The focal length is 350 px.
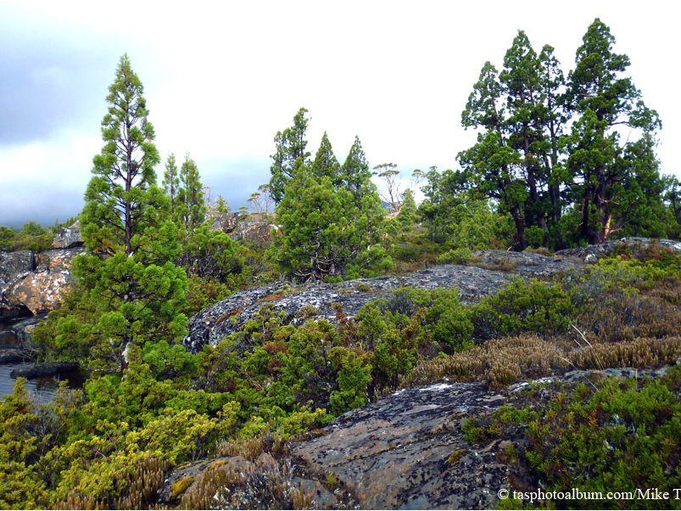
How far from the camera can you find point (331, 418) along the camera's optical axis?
16.4 ft

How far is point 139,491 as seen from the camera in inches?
143

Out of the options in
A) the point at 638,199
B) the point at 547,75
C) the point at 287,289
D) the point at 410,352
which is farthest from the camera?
the point at 547,75

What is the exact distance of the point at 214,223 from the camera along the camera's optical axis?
3500cm

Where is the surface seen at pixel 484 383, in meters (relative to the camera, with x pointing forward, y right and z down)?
(4.80, 2.03, 1.79)

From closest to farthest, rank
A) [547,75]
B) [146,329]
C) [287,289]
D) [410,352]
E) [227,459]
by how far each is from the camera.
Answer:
1. [227,459]
2. [410,352]
3. [146,329]
4. [287,289]
5. [547,75]

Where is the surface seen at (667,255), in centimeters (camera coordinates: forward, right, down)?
(1286, 1247, -1)

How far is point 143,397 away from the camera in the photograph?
6582 mm

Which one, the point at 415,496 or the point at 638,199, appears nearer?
the point at 415,496

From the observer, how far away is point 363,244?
16900 mm

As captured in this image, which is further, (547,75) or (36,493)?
(547,75)

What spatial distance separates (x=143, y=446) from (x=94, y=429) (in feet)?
6.19

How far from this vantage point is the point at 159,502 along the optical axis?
352 centimetres

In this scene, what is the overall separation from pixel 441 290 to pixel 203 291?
12274mm

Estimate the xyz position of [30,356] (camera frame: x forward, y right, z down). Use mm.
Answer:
(17546, -15401, 5041)

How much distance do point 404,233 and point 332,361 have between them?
110 feet

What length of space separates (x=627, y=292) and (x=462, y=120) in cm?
1972

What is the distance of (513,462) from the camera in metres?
3.14

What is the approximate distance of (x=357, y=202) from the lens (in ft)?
80.4

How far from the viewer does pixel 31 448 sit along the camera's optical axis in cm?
484

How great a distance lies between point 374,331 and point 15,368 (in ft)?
60.2

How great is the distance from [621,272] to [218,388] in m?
10.9

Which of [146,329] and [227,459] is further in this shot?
[146,329]
